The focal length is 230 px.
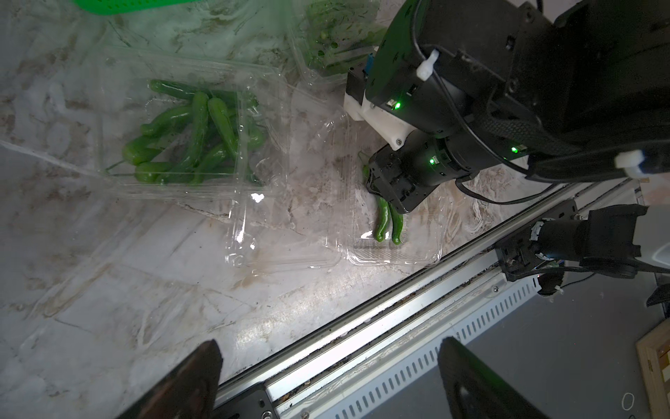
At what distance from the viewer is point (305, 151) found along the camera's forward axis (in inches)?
12.63

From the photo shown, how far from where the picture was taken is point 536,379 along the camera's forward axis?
42.1cm

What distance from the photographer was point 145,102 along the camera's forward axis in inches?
10.76

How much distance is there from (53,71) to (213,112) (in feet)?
0.582

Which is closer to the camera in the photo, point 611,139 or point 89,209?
point 611,139

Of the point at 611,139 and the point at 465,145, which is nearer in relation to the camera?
the point at 611,139

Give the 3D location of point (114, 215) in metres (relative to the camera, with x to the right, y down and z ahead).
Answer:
(-0.243, -0.001, 0.264)

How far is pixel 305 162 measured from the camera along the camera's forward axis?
0.320 m

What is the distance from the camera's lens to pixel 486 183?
0.400 metres

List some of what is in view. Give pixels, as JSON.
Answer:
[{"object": "clear plastic pack", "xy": [416, 254]}]

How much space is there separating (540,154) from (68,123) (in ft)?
1.394

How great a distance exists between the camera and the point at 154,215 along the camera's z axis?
0.274 meters

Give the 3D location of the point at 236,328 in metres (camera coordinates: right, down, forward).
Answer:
(-0.119, 0.131, 0.295)

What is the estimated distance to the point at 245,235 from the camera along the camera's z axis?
299 millimetres

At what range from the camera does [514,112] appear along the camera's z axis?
0.123 m

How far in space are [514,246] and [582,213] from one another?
19.5 cm

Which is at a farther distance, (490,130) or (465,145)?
(465,145)

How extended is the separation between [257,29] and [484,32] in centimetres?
29.3
